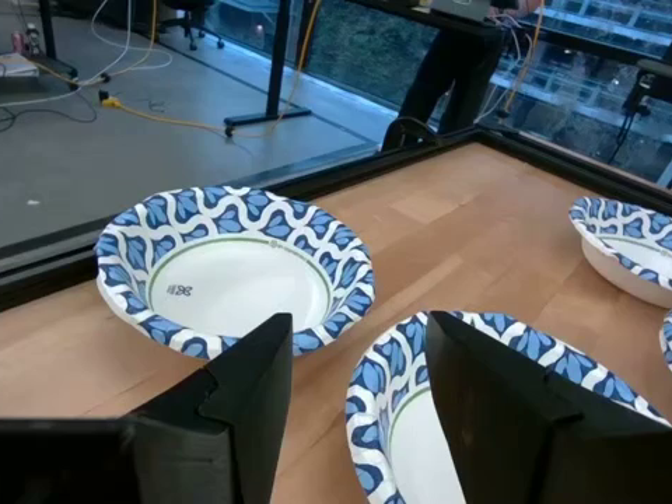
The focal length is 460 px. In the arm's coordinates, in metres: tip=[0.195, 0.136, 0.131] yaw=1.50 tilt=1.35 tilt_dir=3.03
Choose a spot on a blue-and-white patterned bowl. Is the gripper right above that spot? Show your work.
Blue-and-white patterned bowl: pixel (240, 237)
Spot straight below the gripper: below the picture
Offset right in the picture ≈ -0.052 m
Offset up in the picture ≈ 0.235 m
Picture right, in the arm's axes = (cos(yaw), sin(yaw)) = (cos(1.50), sin(1.50)) = (0.071, 0.997)
Picture up, in the arm's axes = (-sin(yaw), cos(yaw)) = (-0.997, 0.071)
Move = offset right × picture right + offset up × picture up = -0.052 × (0.071, 0.997) + 0.235 × (-0.997, 0.071) = (-0.238, -0.035) m
Target = tip + move = (0.195, 0.136) + (-0.238, -0.035) = (-0.043, 0.101) m
Distance to move = √((-0.238)² + (-0.035)²) = 0.241 m
Lined up (within 0.02 m)? 0.241 ≥ 0.02, so no
